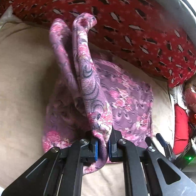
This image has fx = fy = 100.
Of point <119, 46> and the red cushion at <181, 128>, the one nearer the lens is point <119, 46>.
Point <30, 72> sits 19.2 centimetres from the camera.
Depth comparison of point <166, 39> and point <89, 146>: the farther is point <166, 39>.
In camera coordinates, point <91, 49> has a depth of 28.0 centimetres.
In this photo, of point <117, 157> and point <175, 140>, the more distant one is point <175, 140>.
